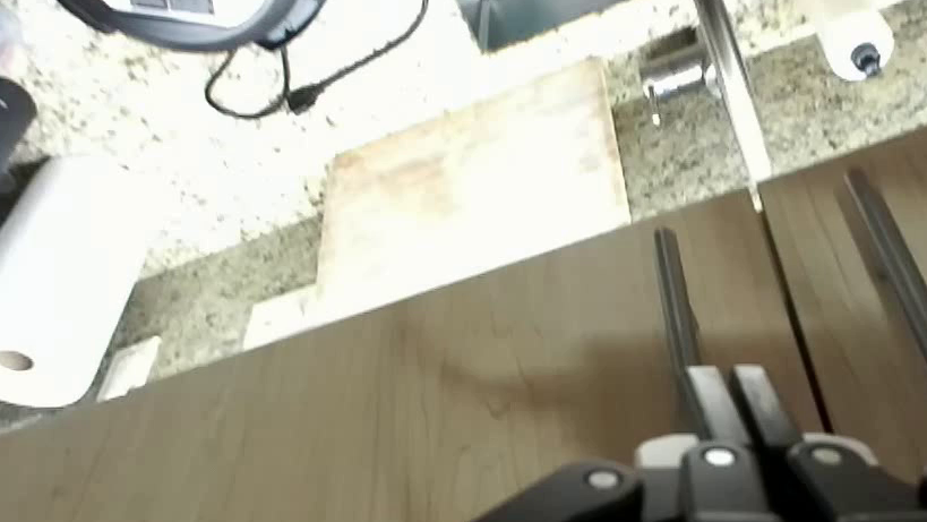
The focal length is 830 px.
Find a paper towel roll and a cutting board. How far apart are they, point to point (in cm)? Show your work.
Paper towel roll: at (23, 334), depth ≈ 89.5 cm
Cutting board: at (491, 185), depth ≈ 96.0 cm
Offset in the image plane ≈ 52.7 cm
Depth offset = 96.0 - 89.5 = 6.5 cm
Distance = √(offset in the image plane² + depth offset²) = √(52.7² + 6.5²) = 53.1 cm
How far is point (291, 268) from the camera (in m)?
1.062
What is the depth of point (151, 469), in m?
0.461
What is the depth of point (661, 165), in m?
0.933
